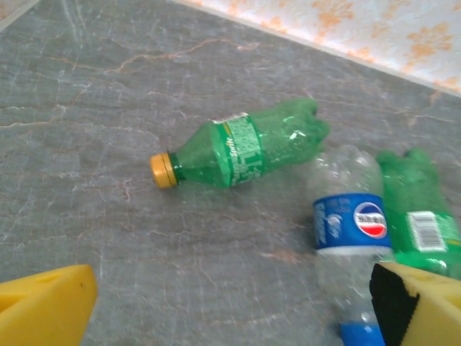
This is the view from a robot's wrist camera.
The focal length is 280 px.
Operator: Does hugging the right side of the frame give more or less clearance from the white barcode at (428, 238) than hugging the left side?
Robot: less
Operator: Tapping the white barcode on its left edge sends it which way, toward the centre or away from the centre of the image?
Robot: away from the centre
